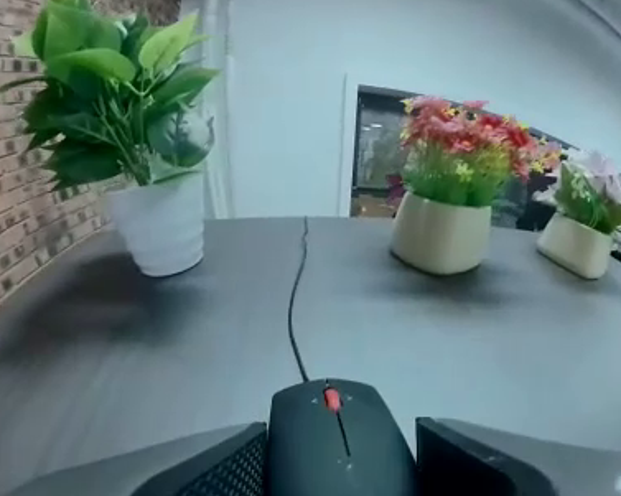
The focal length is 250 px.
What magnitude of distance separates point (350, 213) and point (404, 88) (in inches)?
51.13

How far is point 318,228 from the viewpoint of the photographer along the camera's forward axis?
0.436 meters

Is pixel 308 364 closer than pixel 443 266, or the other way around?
pixel 308 364

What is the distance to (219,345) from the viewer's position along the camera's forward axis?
0.603ft

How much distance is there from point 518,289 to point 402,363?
0.232 metres

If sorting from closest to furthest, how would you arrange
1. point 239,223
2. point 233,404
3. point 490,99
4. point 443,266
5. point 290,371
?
point 233,404 → point 290,371 → point 443,266 → point 239,223 → point 490,99

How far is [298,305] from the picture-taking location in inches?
9.11

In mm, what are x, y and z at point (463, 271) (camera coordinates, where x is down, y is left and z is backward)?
(24, -205, -299)

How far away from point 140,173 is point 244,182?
2.146m

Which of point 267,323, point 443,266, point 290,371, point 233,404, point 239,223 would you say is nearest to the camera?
point 233,404

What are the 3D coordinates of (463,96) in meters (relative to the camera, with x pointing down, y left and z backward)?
(-1.574, -1.428, -2.103)

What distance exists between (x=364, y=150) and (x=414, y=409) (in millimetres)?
2558

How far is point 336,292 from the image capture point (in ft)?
0.825

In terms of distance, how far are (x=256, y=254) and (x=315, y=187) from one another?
2073 millimetres

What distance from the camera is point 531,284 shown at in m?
0.276

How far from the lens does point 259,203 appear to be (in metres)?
2.355

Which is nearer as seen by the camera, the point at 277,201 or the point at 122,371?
the point at 122,371

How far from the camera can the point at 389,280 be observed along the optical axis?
275 mm

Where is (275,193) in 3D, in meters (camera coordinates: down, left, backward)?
(-0.501, 0.317, -2.333)

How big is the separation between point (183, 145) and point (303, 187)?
2116 millimetres

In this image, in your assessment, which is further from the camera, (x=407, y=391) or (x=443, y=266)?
(x=443, y=266)

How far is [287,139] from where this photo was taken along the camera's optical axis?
2.178 metres

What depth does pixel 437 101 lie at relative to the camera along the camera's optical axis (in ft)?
0.876
